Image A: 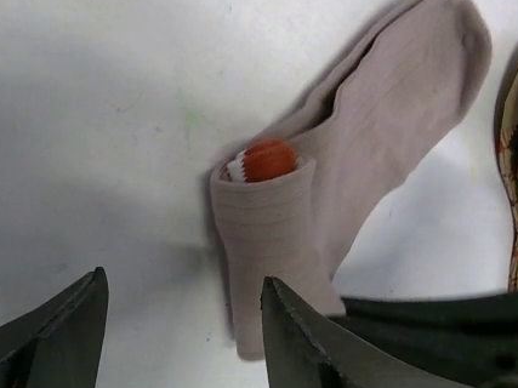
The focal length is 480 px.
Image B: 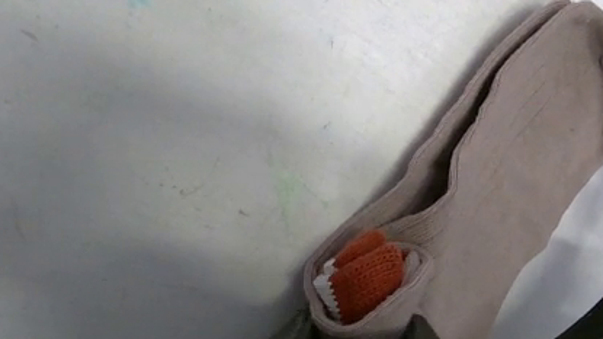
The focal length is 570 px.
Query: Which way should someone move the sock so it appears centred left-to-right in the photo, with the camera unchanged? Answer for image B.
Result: Left.
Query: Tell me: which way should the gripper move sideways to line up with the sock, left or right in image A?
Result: Right.
